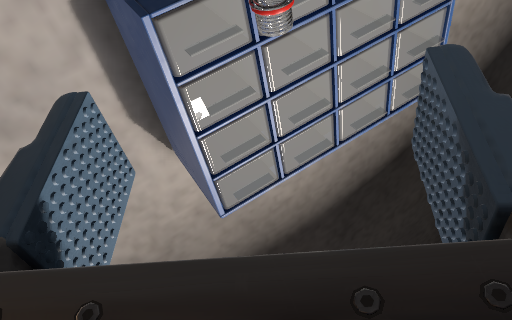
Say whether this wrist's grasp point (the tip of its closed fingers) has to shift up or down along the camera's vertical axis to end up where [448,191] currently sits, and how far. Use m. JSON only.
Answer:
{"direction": "down", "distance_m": 0.020}

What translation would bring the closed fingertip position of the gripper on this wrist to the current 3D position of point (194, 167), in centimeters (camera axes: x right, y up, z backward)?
(-7.9, -2.2, -40.5)

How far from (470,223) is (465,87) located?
3.1 centimetres

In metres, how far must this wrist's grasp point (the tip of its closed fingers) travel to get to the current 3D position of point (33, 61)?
0.44

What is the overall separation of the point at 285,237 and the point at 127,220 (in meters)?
0.43

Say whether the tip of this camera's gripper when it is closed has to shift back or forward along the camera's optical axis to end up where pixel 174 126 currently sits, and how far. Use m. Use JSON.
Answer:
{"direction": "forward", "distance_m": 0.374}

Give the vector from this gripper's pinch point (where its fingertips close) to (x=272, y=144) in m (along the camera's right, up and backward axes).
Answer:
(0.020, 0.007, -0.400)

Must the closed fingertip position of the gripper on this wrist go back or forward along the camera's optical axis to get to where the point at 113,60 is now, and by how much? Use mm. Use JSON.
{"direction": "forward", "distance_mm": 396}

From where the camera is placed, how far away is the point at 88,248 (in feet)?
0.38

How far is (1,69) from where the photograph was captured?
465 mm

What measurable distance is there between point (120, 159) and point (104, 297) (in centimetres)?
7.8

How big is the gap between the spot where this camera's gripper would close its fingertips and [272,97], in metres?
0.36

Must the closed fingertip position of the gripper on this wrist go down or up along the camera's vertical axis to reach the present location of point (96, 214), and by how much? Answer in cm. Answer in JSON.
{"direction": "down", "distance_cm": 2.9}

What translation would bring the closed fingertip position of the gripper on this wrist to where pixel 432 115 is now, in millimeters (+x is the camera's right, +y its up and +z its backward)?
(45, -1, 23)

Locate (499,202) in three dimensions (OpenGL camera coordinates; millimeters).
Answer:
(44, -8, -76)

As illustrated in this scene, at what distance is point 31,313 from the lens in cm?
6.8

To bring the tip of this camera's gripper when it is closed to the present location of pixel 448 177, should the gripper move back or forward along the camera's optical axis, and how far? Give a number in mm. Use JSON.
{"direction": "back", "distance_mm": 31}

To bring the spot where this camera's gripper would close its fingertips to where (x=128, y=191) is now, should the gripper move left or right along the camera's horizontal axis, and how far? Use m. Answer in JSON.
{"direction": "left", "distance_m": 0.044}

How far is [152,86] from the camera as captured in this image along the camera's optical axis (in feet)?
1.63

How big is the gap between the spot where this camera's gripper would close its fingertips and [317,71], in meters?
0.38
